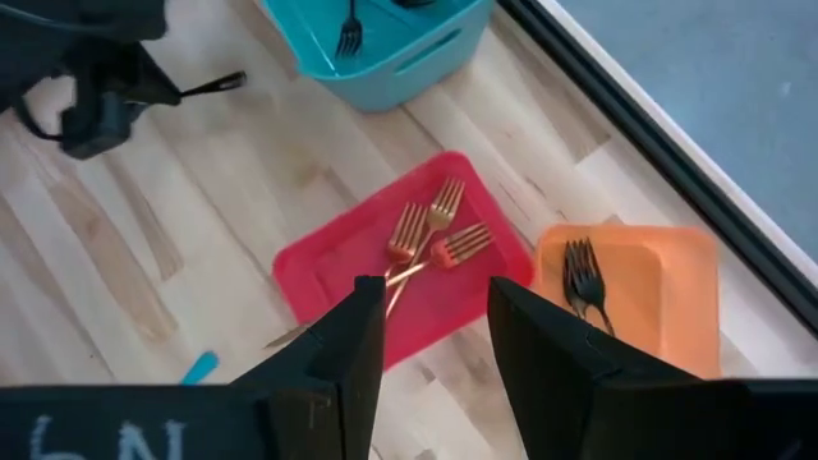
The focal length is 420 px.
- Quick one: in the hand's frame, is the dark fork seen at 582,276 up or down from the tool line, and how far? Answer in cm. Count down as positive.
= +11.1
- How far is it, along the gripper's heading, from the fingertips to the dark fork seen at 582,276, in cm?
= 22.5
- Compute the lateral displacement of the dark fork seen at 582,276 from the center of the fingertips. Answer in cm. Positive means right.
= +14.1
